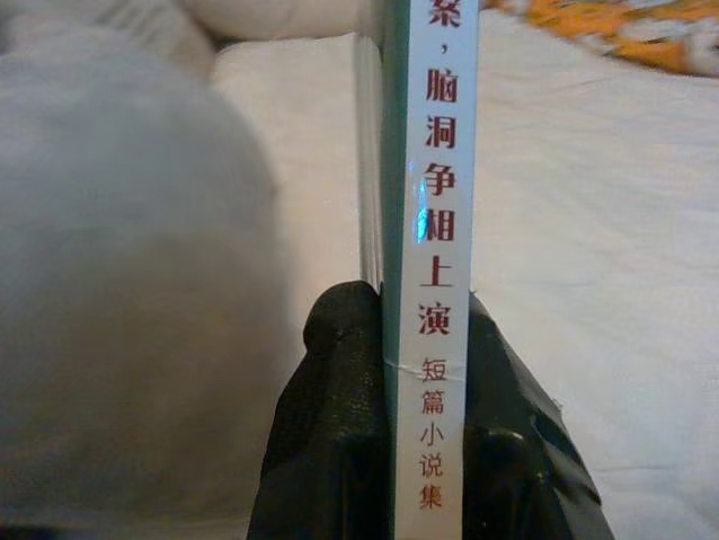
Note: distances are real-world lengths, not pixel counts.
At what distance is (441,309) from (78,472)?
19.6 centimetres

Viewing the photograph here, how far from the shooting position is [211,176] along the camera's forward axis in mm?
311

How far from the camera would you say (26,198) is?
20.6cm

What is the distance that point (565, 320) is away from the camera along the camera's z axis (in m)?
0.362

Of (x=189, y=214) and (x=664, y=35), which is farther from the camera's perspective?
(x=664, y=35)

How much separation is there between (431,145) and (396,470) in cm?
4.3

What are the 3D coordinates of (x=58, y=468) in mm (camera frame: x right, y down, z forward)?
(-121, 79, 184)

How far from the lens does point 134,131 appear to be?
280 millimetres

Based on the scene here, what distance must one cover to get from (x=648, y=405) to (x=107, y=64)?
444 millimetres

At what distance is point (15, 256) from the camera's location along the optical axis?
7.46 inches

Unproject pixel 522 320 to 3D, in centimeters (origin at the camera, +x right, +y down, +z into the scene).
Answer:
(13.0, 4.1, 36.5)

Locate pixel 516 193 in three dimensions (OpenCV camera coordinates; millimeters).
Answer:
(174, -85, 508)

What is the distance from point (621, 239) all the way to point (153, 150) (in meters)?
0.408

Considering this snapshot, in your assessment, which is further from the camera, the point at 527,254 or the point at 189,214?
the point at 527,254

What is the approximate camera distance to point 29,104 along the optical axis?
0.249 meters

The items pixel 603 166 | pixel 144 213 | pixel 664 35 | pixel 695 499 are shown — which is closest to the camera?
pixel 144 213

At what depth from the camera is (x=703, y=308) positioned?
0.364m

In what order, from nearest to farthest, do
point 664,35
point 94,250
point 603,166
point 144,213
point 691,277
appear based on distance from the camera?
point 94,250 → point 144,213 → point 691,277 → point 603,166 → point 664,35

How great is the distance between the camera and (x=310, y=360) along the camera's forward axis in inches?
2.77

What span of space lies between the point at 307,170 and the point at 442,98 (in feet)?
1.733

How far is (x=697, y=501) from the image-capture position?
0.938 ft

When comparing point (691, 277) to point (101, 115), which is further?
point (691, 277)
